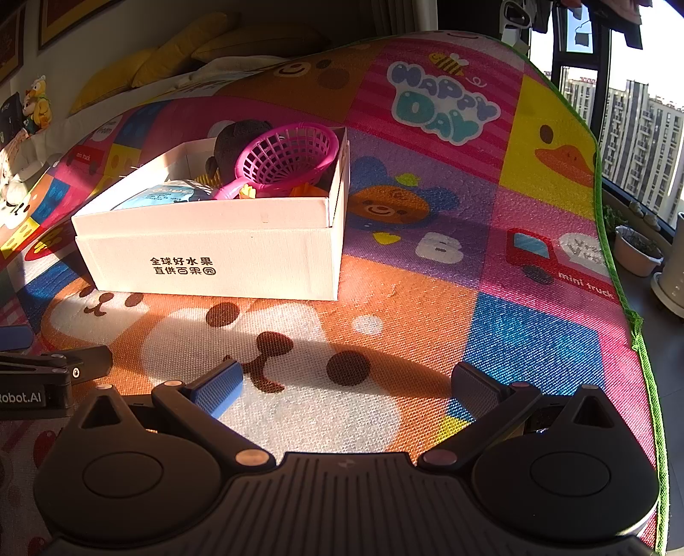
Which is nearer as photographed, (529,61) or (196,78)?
(529,61)

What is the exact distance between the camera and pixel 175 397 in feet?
0.241

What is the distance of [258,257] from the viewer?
6.84 inches

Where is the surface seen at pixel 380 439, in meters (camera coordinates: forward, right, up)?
(0.127, 0.015, -0.066)

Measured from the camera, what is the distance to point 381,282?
0.213 m

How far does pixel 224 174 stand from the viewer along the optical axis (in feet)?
0.868

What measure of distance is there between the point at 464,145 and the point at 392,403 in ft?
1.040

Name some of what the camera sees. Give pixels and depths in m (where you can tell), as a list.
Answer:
- play mat [428,300]: 0.198 m
- pink basket scoop [295,154]: 0.243 m
- flower pots [639,252]

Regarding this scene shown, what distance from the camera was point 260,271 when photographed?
180 mm

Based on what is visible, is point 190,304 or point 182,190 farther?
point 182,190

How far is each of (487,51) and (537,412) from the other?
47.7 centimetres

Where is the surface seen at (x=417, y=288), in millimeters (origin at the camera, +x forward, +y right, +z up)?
(207, 46, -2)

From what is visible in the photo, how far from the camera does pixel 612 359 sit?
15.2 cm

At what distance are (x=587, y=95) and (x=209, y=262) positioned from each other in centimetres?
294.4

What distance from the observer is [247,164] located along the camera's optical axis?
0.233 meters

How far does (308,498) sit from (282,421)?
95 millimetres

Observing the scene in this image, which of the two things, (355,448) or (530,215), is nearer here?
(355,448)

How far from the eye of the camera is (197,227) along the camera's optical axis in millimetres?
163
